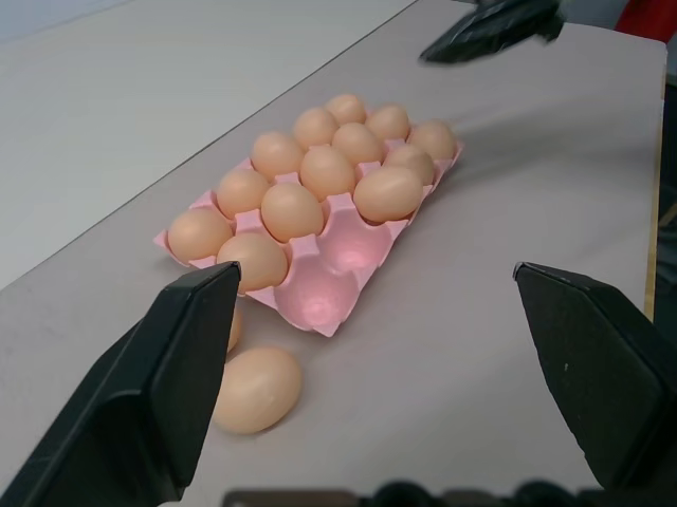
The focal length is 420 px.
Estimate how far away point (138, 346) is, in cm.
6.5
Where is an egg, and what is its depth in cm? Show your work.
Position in the image: (261, 385)
Edge pixels: (248, 434), (271, 348)
Size in pixels = sqrt((271 - 248)^2 + (434 - 348)^2) = 89 px
Physical size ≈ 4.3 cm
Depth = focal length * physical size / size in pixels = 420 * 4.3 / 89 = 20.3 cm
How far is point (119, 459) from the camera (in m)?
0.060
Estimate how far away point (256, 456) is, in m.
0.204
